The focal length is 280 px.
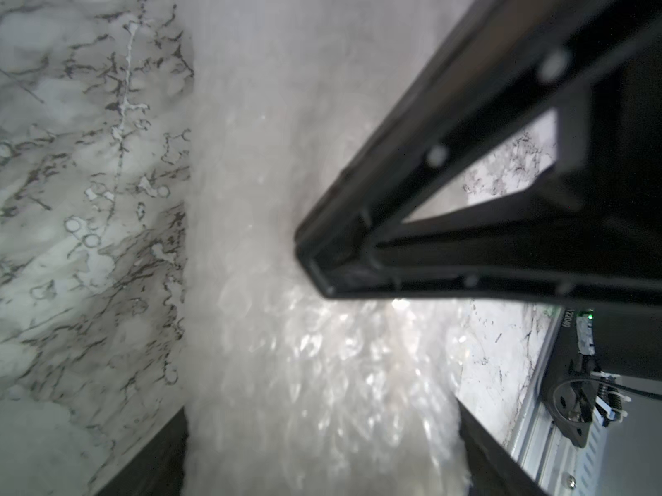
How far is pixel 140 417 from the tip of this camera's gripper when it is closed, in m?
0.06

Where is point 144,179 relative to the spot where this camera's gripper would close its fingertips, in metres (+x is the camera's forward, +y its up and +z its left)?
(0.011, 0.077, 0.068)

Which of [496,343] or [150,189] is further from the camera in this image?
[496,343]

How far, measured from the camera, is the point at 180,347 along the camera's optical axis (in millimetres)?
106

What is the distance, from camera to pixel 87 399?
0.09 m

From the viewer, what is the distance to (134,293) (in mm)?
100

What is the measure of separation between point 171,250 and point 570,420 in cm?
35.1

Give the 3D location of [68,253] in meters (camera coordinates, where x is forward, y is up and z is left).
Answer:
(0.090, -0.002, 0.092)

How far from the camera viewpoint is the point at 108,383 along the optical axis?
0.09 meters

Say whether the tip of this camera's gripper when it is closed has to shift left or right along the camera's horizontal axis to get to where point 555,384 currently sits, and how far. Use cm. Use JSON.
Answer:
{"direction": "right", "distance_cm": 20.6}

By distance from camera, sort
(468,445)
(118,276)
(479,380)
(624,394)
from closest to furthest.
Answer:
(468,445), (118,276), (479,380), (624,394)

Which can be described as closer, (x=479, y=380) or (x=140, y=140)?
(x=140, y=140)

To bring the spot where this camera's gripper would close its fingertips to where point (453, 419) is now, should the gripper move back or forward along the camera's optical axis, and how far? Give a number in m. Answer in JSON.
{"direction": "back", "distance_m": 0.020}

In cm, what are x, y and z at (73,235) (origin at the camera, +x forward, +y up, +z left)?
(9.2, 0.4, 9.1)

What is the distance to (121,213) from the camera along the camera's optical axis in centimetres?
10.0

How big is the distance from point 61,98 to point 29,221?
43 millimetres

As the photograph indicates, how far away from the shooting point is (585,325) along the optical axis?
0.29 meters

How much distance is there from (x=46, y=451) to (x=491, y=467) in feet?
0.43

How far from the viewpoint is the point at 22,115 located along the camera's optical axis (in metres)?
0.09

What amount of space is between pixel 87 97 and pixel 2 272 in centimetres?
6.4

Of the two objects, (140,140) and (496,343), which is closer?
(140,140)

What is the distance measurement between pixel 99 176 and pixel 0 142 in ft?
0.09

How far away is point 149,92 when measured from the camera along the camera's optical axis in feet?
0.36

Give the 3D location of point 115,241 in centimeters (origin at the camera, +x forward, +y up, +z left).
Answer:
(9.8, 0.2, 8.1)

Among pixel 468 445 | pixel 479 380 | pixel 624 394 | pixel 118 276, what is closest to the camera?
pixel 468 445

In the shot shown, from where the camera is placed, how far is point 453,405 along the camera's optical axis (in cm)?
7.6

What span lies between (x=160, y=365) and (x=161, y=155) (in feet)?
0.26
